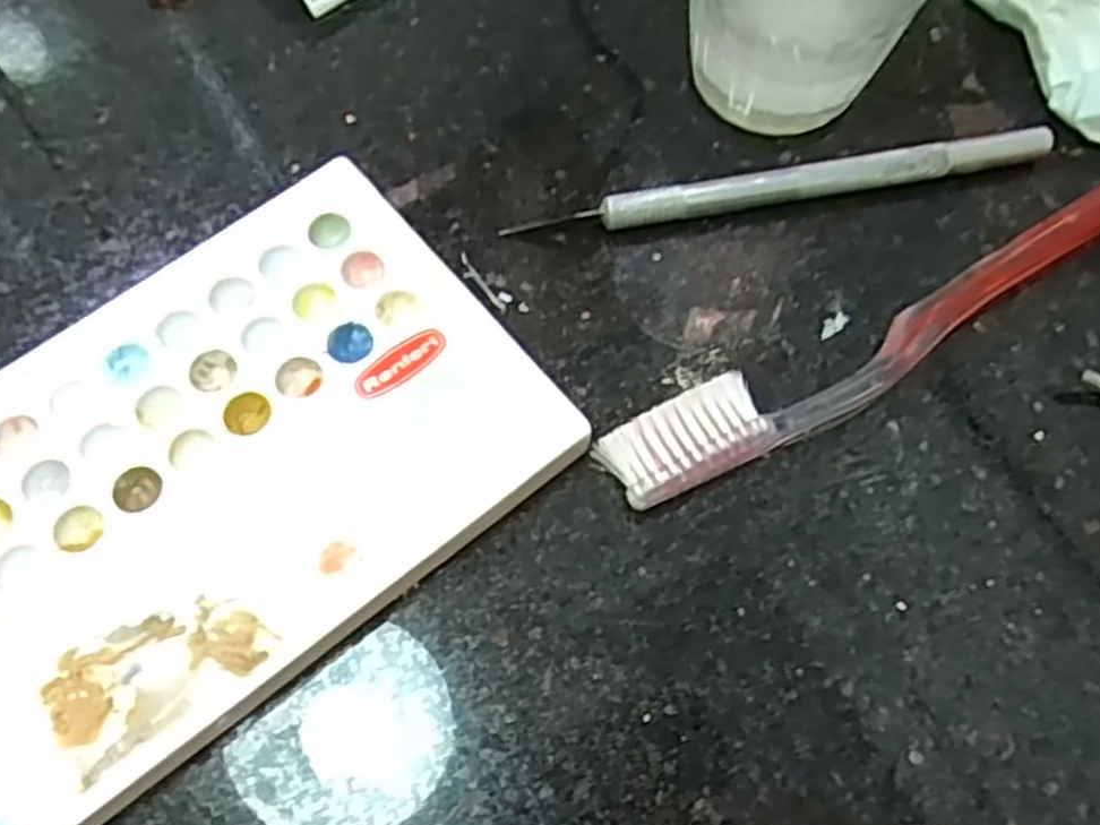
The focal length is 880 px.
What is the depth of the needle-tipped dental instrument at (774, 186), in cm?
22.1
